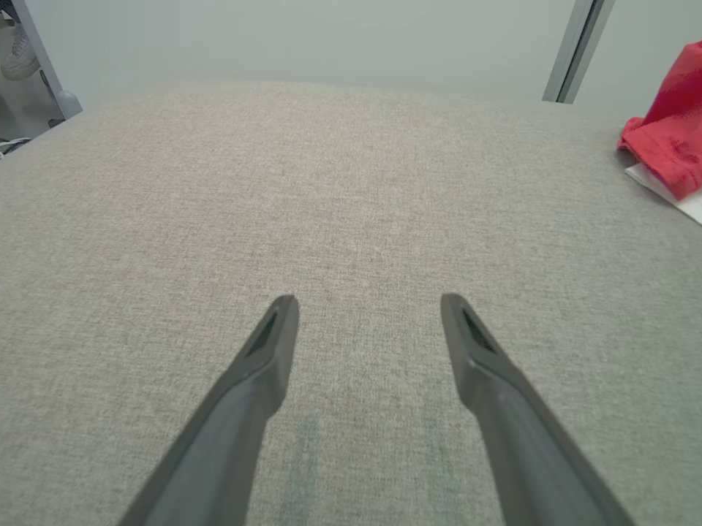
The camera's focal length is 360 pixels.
1. At what distance from the camera does the point at (545, 280) appear?
17.9 cm
2. What's the depth to the point at (667, 245)?
19.6 cm
3. The point at (300, 427) and the point at (102, 52): which one is nearer to the camera?
the point at (300, 427)
4. How far does the point at (67, 109) lie from the point of view of this shot?
77.6 cm
5. Would you say the point at (104, 354) lies more than 10 cm from where the camera is? True or false?
true
6. I'd like to know the distance between the point at (299, 413) and the point at (67, 109).
93.1 cm
7. What's the distance to the point at (299, 413) from the camera position?
14.1 cm
